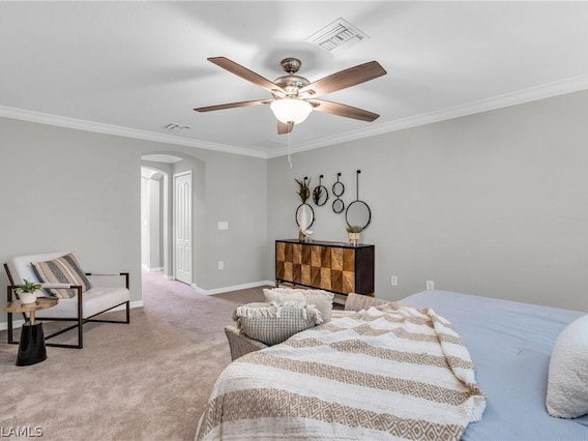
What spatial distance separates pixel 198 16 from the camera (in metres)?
1.94

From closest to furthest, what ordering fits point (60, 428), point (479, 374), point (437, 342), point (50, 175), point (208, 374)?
point (479, 374), point (437, 342), point (60, 428), point (208, 374), point (50, 175)

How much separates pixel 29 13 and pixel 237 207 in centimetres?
391

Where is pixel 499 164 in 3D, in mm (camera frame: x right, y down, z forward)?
(2073, -569, 3271)

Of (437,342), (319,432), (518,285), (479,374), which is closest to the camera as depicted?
(319,432)

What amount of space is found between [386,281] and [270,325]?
287 centimetres

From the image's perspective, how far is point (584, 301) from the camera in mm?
2809

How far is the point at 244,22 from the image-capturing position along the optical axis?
1986 millimetres

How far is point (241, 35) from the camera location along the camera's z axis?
2126 mm

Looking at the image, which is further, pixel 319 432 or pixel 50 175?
pixel 50 175

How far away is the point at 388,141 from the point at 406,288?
187cm

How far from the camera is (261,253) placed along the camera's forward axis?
6.01 meters

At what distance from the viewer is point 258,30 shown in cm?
207

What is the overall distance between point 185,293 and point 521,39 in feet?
17.2

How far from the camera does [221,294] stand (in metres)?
5.38

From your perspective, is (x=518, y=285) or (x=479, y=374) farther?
(x=518, y=285)

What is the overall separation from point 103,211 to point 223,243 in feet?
6.08

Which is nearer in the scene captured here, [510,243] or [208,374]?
[208,374]

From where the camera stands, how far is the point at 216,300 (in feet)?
16.4

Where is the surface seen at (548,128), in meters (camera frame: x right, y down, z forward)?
(2.34, -0.84, 2.97)

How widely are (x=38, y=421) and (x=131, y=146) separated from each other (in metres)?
3.41

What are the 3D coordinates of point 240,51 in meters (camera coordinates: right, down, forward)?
(-0.37, -1.19, 2.32)

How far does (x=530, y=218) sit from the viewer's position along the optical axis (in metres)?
3.08
